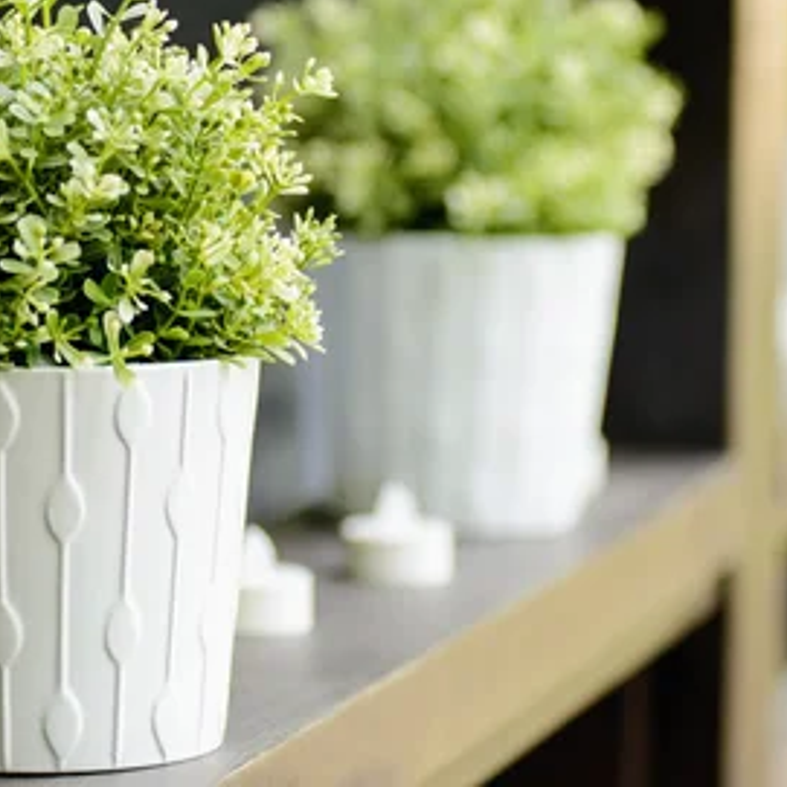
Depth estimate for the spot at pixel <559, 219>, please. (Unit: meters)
about 1.26 m
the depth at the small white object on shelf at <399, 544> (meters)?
about 1.18 m
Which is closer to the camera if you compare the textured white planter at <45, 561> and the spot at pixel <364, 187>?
the textured white planter at <45, 561>
